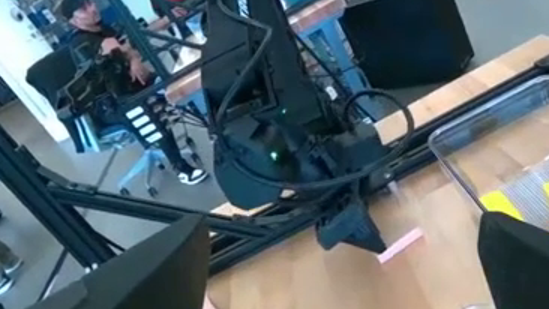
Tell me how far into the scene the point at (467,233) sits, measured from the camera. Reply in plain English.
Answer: Along the camera's viewing axis, the point at (467,233) is 0.523 metres out.
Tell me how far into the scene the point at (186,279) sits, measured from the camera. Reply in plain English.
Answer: Along the camera's viewing axis, the point at (186,279) is 0.089 metres out.
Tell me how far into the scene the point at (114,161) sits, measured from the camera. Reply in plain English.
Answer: Along the camera's viewing axis, the point at (114,161) is 3.842 metres out.
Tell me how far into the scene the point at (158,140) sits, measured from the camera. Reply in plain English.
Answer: Along the camera's viewing axis, the point at (158,140) is 2.076 metres out.
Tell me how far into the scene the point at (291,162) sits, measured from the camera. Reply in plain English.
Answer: Along the camera's viewing axis, the point at (291,162) is 0.483 metres out.
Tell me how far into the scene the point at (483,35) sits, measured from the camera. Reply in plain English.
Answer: Along the camera's viewing axis, the point at (483,35) is 2.811 metres out.
